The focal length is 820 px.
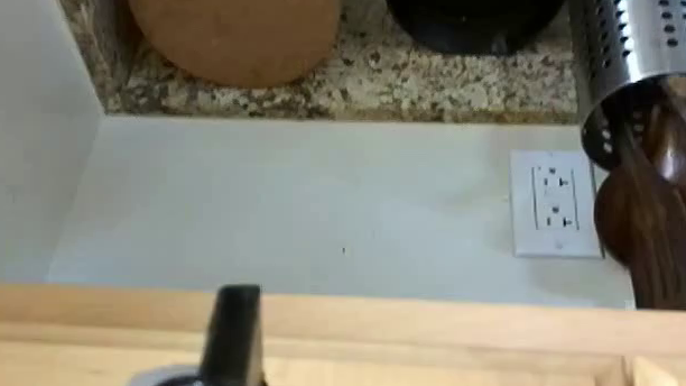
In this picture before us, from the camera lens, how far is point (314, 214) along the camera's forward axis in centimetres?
70.5

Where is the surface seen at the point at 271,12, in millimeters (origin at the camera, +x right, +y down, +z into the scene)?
(-61, -153, 715)

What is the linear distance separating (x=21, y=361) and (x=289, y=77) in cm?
53.6

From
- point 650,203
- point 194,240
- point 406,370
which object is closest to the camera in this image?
point 406,370

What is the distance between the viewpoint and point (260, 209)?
713 millimetres

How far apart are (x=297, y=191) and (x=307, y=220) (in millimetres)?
33

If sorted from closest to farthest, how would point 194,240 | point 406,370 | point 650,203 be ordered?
point 406,370 < point 650,203 < point 194,240

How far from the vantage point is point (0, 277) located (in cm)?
62.2

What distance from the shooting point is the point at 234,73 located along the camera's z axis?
76.7cm

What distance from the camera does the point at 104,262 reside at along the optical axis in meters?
0.690

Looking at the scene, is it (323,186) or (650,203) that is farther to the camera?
(323,186)

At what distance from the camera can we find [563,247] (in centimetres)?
66.4

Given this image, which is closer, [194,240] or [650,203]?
[650,203]

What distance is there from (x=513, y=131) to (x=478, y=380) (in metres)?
0.523

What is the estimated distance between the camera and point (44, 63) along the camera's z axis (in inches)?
27.41

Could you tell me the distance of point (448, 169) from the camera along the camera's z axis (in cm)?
72.4

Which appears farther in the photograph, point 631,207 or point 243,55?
point 243,55

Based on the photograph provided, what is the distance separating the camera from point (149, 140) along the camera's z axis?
771 millimetres

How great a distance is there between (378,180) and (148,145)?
21.9cm

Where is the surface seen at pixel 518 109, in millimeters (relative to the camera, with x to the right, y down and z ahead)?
(157, -74, 744)

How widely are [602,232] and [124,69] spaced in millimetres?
459

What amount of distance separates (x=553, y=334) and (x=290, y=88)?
21.47 inches

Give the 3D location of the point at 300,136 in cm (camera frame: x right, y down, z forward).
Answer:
(-3.9, -5.1, 76.0)
